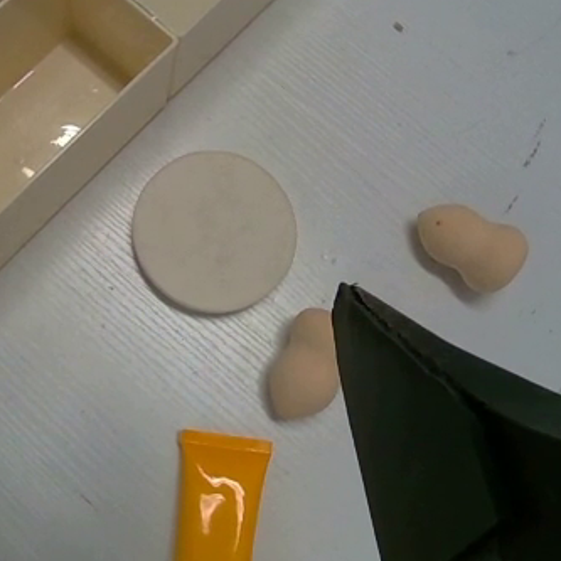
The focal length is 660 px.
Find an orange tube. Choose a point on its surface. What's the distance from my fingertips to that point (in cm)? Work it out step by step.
Where the fingertips would meet: pixel (157, 300), depth ≈ 14.9 cm
Orange tube: pixel (218, 529), depth ≈ 31.2 cm
Ahead = object depth - fingertip depth = 31.2 - 14.9 = 16.3 cm
Right of the fingertips ≈ 2.2 cm
Down from the fingertips ≈ 12.7 cm
Straight-line distance = sqrt(ahead^2 + right^2 + down^2) = sqrt(16.3^2 + 2.2^2 + 12.7^2) = 20.8 cm
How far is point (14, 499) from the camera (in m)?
0.317
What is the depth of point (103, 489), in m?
0.322
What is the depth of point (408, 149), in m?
0.387
